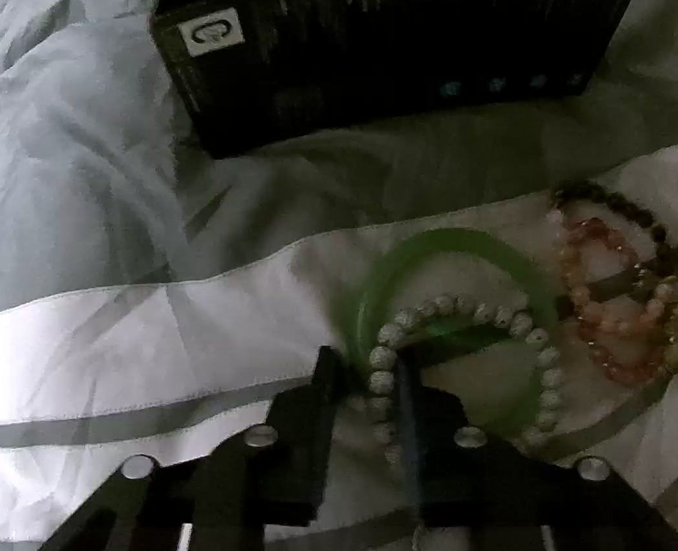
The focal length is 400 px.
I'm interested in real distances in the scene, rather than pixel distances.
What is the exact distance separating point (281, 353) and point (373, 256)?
43 mm

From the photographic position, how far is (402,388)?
102 mm

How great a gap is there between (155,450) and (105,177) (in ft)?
0.326

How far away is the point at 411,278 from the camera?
5.05 inches

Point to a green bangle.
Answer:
[458, 242]

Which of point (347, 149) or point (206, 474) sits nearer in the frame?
point (206, 474)

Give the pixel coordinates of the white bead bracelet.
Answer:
[549, 362]

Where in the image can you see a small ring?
(439, 548)

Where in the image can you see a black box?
(387,5)

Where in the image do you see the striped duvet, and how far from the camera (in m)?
[81,343], 0.114 m

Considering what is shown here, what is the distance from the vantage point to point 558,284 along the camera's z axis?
0.420ft

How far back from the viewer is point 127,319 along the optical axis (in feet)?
0.398

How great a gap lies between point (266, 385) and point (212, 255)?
0.046 meters

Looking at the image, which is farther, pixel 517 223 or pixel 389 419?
pixel 517 223

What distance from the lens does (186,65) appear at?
0.102 m

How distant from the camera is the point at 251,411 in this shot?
115 mm

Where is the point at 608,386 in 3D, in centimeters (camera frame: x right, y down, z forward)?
(9.8, 4.2, 11.9)

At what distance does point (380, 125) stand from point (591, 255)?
95 millimetres

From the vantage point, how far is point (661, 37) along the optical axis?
0.150m

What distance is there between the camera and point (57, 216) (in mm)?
128

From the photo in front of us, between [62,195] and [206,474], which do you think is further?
[62,195]

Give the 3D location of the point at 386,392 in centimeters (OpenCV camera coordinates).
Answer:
(1.4, 3.4, 11.4)
